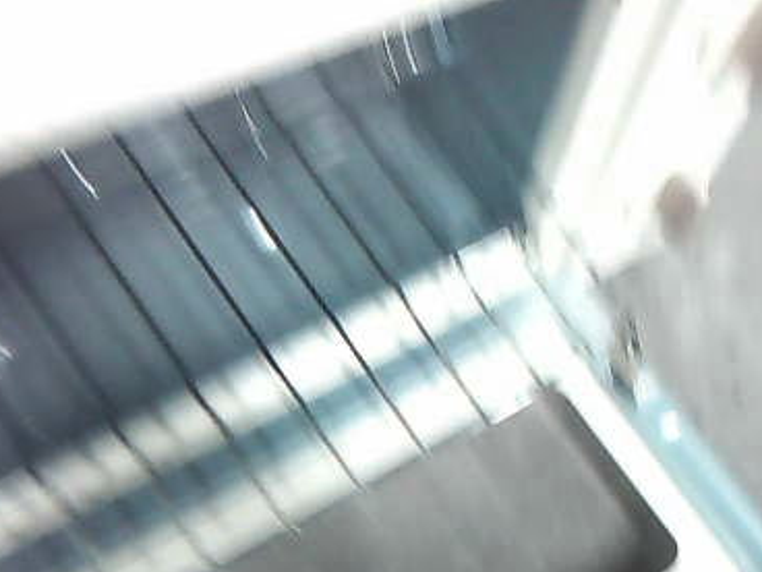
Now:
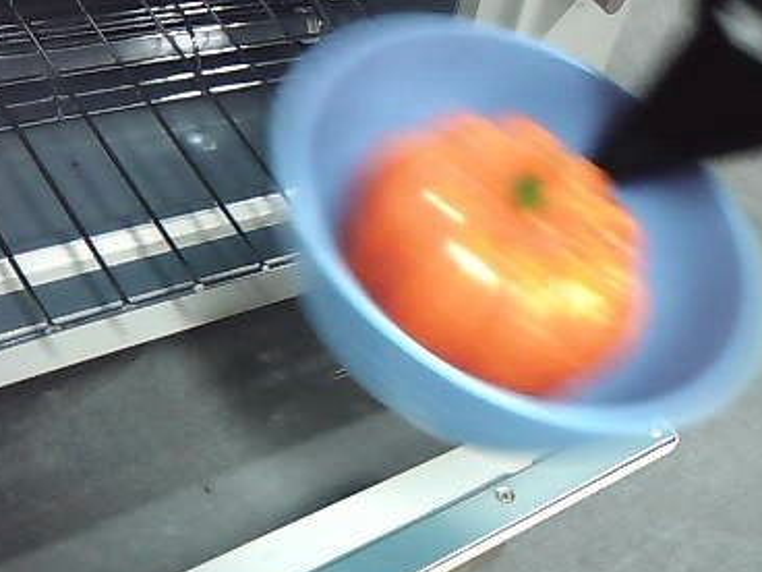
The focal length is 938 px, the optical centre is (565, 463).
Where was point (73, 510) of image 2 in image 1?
out of view
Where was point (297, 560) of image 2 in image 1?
out of view
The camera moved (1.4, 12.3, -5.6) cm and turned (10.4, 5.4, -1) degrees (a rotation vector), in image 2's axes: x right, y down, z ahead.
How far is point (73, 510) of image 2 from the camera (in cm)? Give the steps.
Same point in image 1: out of view, so can't triangulate
Depth ≈ 33.5 cm
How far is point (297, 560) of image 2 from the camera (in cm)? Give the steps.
Same point in image 1: out of view, so can't triangulate
Depth ≈ 30.9 cm
